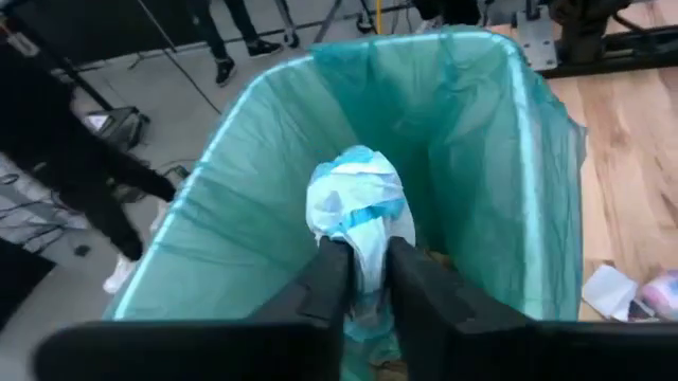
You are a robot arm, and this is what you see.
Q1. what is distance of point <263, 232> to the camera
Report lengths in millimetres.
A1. 240 mm

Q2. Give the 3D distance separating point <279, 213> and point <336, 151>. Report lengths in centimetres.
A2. 7.1 cm

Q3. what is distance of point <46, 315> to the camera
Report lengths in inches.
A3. 65.1 in

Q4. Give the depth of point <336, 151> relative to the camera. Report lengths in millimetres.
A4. 284 mm

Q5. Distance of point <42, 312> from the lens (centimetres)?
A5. 167.5 cm

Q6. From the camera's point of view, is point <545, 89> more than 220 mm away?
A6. nope

